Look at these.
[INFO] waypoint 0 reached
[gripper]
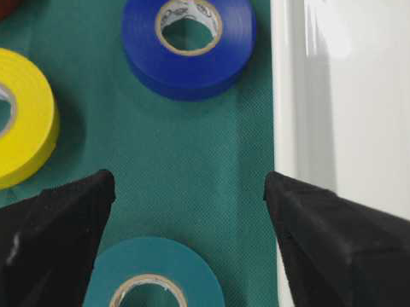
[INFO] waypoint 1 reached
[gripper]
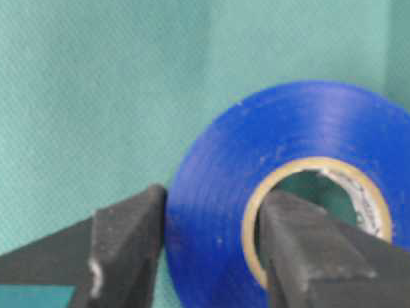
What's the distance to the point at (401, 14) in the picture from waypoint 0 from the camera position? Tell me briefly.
Somewhere near 33.7 cm.
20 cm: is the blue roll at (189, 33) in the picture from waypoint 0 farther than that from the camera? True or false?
true
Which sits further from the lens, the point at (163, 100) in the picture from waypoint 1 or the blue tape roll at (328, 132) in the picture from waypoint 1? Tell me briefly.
The point at (163, 100) in the picture from waypoint 1 lies farther out.
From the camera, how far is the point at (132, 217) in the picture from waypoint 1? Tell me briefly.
12.5 cm, roughly.
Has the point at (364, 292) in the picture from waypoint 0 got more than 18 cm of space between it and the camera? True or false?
false
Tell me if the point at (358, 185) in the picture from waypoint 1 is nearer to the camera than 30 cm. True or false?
true
